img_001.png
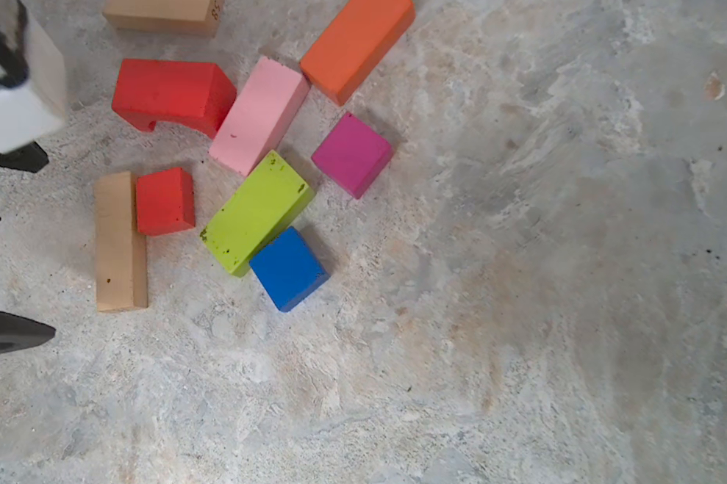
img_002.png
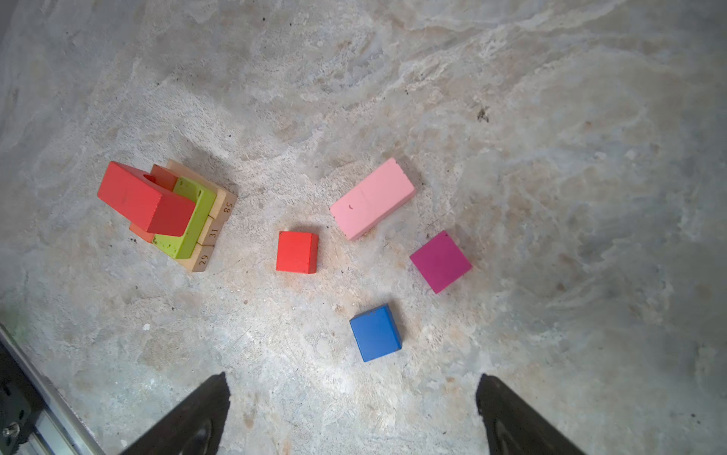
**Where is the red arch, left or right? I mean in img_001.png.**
Left.

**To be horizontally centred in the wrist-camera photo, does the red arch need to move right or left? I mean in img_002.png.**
Right.

